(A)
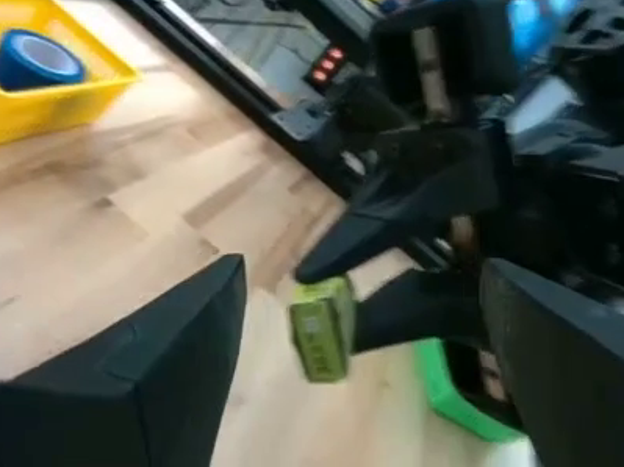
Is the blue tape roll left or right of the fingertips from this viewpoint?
left
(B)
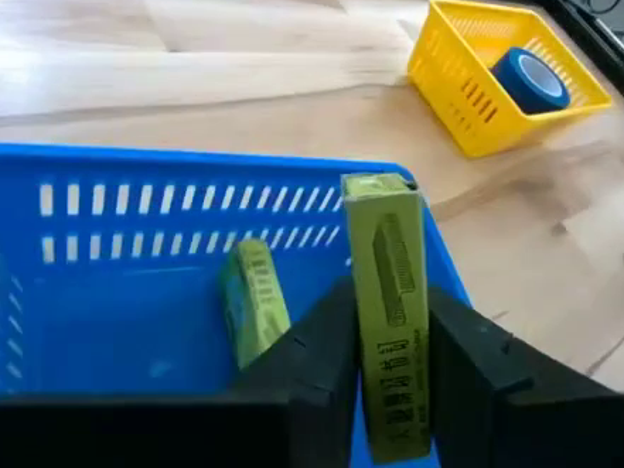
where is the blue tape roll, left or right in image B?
right
